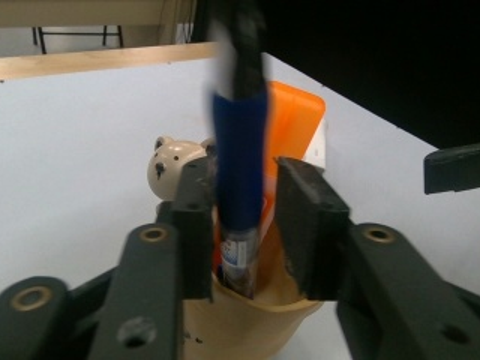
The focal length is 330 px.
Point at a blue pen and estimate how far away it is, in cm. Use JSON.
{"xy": [240, 95], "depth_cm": 7.2}
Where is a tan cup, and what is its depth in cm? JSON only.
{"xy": [240, 327], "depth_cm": 11.5}
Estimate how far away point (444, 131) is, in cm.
90.2
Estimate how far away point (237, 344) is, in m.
0.12
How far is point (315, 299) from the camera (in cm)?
8.3
